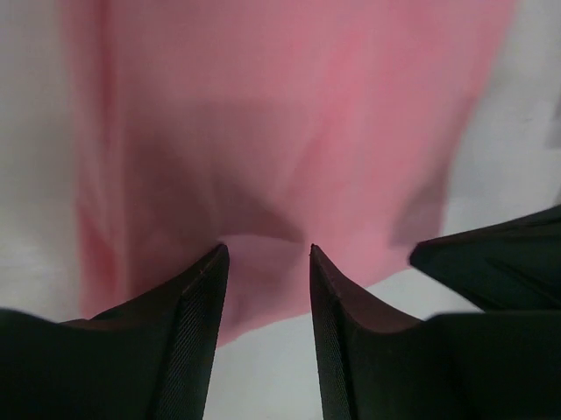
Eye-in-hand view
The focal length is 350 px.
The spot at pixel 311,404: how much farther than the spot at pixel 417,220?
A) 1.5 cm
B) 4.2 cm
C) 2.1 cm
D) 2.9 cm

B

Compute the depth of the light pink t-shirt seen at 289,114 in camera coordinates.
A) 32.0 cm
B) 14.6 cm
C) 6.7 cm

B

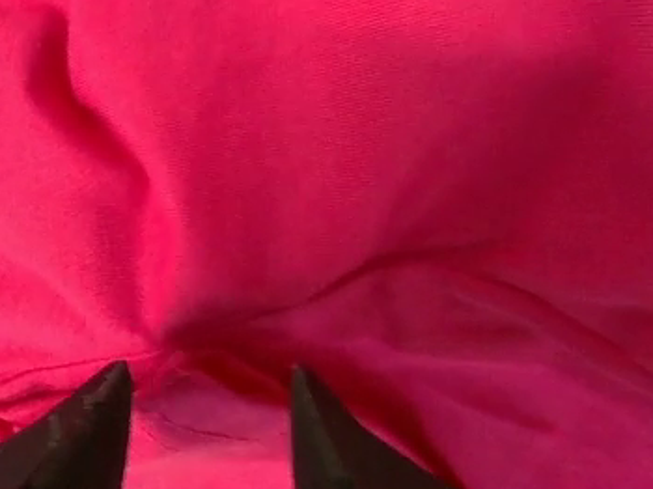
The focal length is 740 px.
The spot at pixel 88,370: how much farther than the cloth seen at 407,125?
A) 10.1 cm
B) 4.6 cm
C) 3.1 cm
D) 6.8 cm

B

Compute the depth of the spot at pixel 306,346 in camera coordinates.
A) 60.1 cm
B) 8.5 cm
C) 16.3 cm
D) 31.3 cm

C

